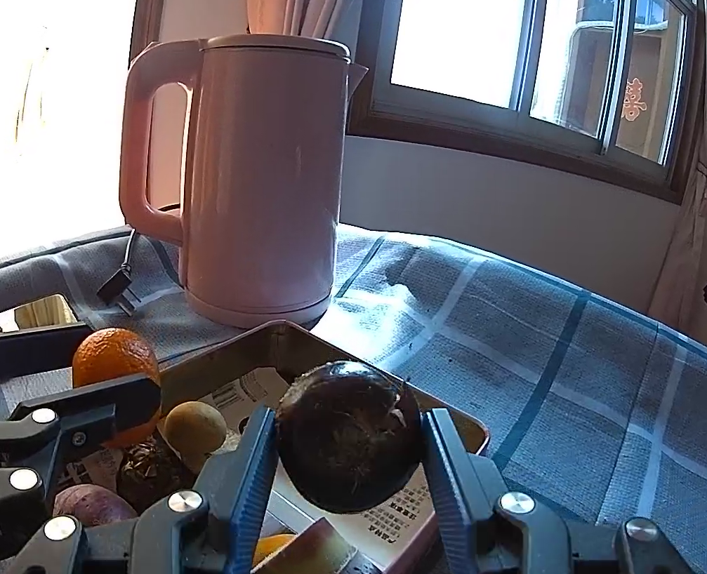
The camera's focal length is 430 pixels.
foreground pick, the point at column 646, row 286 vs the dark fruit at column 347, row 436	The dark fruit at column 347, row 436.
the point at column 485, row 116 or the point at column 29, row 544 nearer camera	The point at column 29, row 544.
camera proximity the point at column 90, row 307 vs the point at column 242, row 359	The point at column 242, row 359.
nearer the camera, the point at column 628, row 146 or the point at column 570, row 302	The point at column 570, row 302.
spatial distance the dark fruit at column 347, row 436 to the point at column 570, row 302	304 millimeters.
